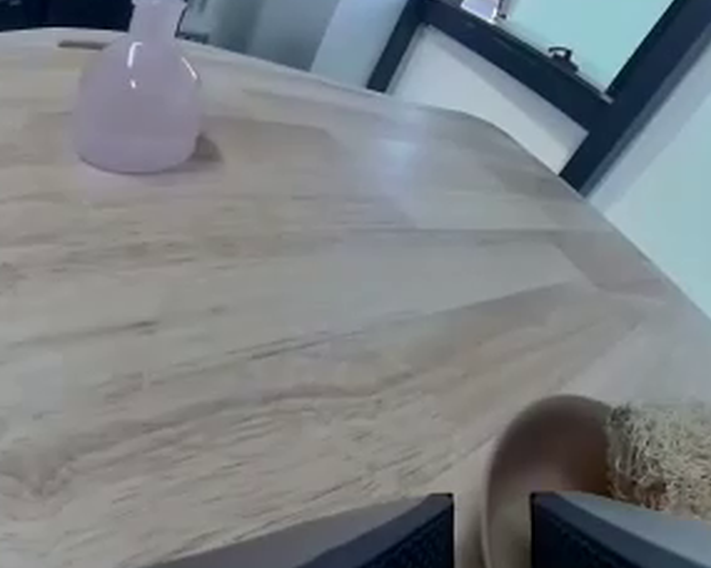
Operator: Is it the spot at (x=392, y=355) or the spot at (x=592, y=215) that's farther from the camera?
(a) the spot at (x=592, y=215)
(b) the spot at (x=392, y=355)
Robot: a
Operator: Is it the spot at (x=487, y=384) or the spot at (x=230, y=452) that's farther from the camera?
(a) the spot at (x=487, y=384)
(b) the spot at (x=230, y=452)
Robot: a
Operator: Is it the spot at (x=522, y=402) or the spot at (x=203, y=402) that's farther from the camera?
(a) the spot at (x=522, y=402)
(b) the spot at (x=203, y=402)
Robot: a
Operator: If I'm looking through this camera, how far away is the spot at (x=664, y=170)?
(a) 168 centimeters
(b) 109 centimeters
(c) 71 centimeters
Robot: c
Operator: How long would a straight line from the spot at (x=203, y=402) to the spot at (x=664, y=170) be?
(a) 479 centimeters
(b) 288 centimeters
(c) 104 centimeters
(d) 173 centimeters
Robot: c
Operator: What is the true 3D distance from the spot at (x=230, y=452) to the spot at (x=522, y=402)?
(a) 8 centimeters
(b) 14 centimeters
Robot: b
